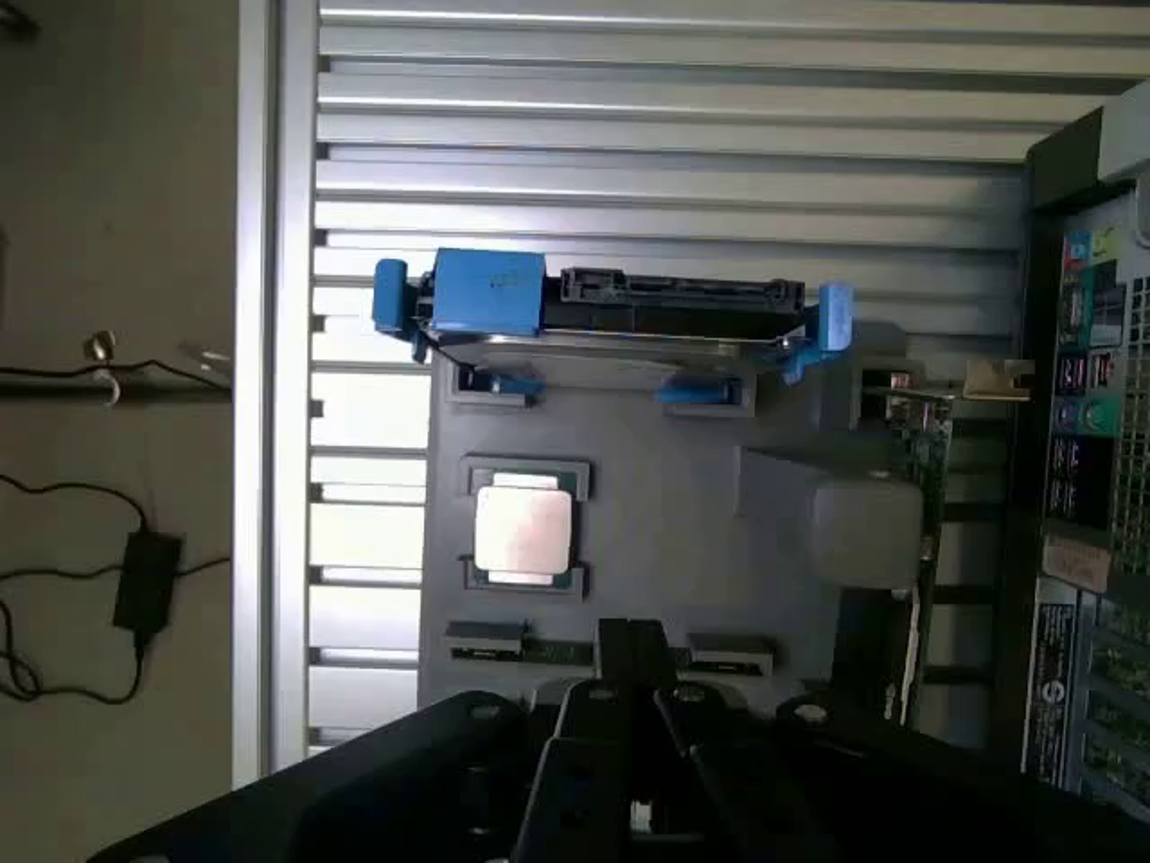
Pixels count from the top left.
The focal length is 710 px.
(1) From this photo, how wide is the square silver processor? No need to be exact.
Solution: 4 cm
(2) the depth at the square silver processor? No need to be exact.
Solution: 31 cm
